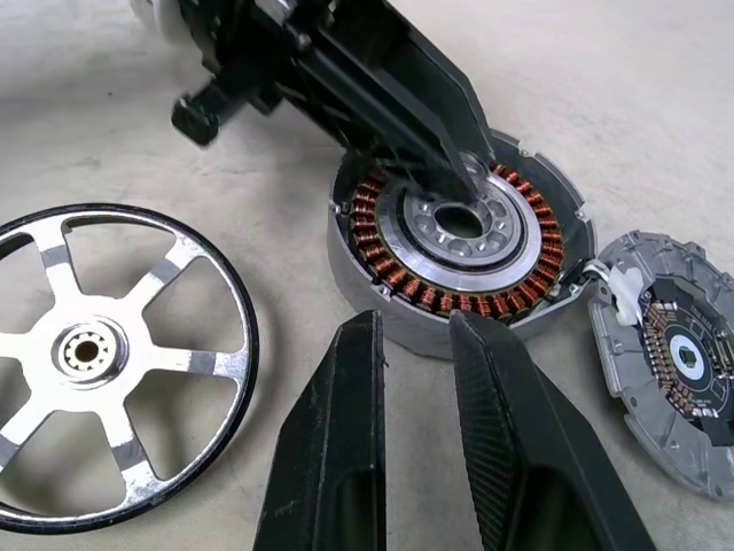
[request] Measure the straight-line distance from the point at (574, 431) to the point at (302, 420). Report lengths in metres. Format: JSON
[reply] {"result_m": 0.035}
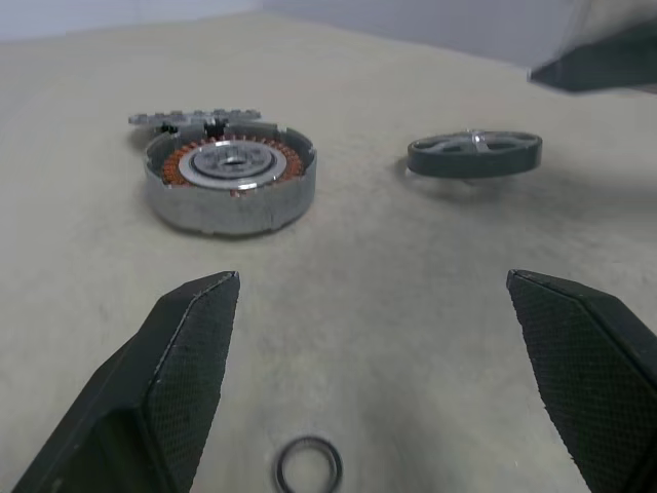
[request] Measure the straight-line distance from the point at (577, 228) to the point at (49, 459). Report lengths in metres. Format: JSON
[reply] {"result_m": 0.243}
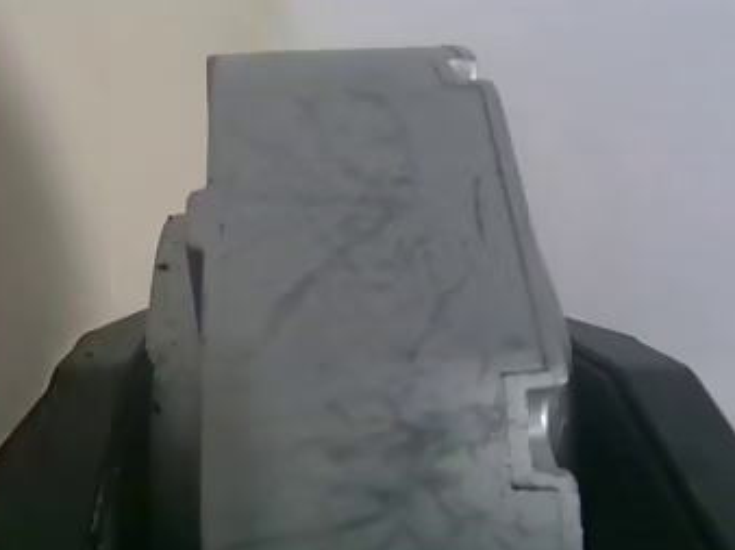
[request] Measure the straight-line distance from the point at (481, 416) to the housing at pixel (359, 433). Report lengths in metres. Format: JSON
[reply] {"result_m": 0.010}
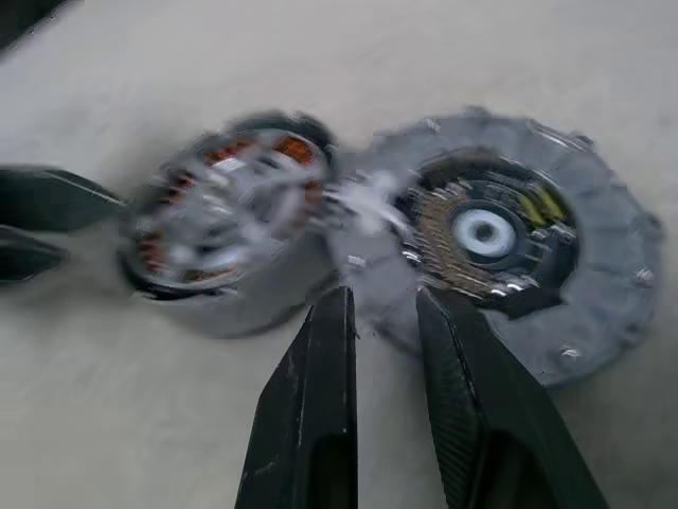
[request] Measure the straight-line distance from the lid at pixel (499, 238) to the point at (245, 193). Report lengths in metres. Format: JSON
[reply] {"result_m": 0.084}
